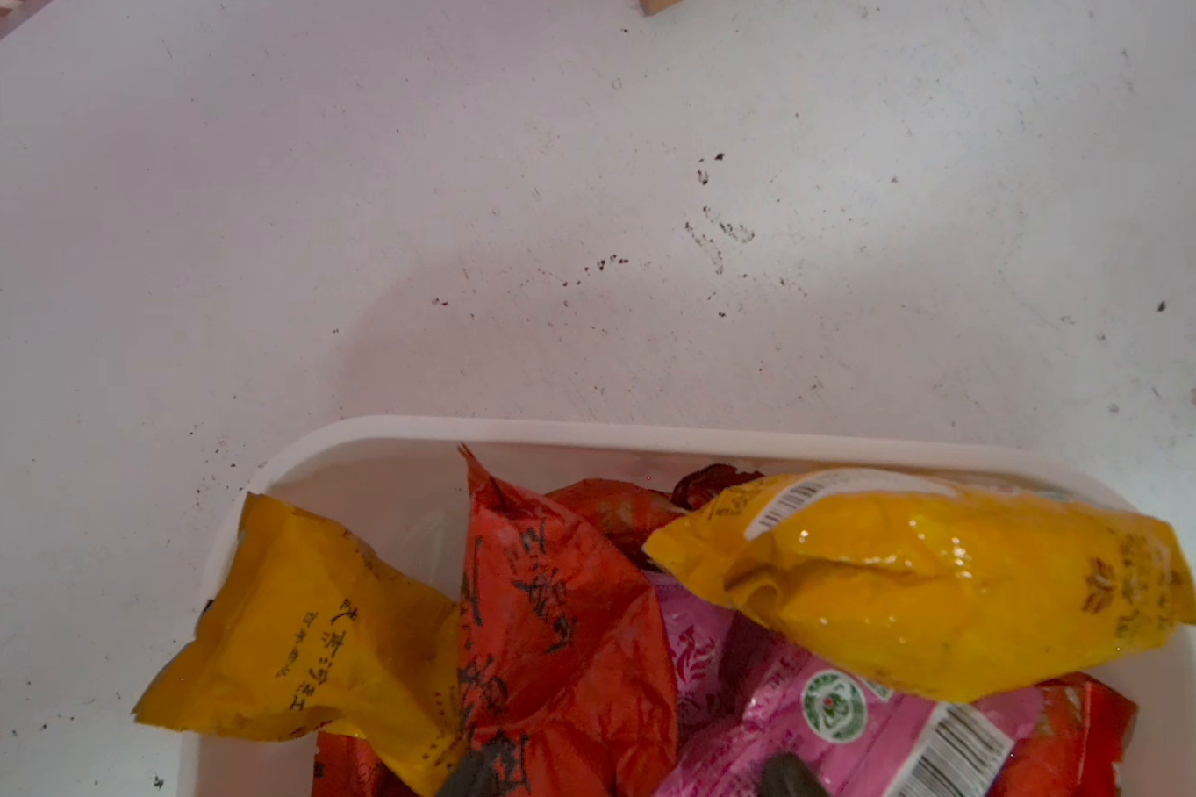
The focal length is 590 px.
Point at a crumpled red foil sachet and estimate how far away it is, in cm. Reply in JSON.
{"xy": [564, 649], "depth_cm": 12.4}
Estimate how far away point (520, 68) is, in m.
0.227
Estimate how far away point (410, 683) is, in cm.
14.0
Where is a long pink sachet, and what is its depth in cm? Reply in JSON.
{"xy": [840, 729], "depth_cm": 12.8}
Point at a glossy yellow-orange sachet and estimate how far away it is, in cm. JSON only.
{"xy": [920, 592], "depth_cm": 9.9}
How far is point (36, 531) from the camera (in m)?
0.237
